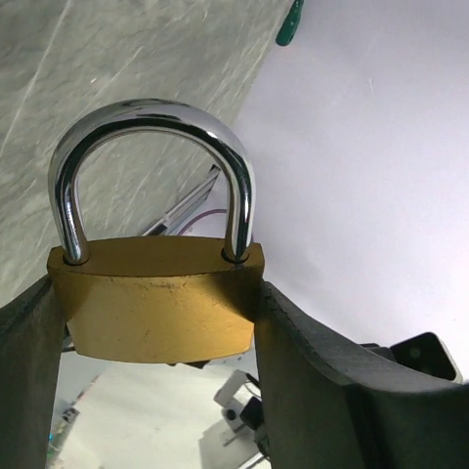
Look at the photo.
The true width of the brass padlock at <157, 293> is 5.4 cm.
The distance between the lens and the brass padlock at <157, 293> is 11.9 cm.
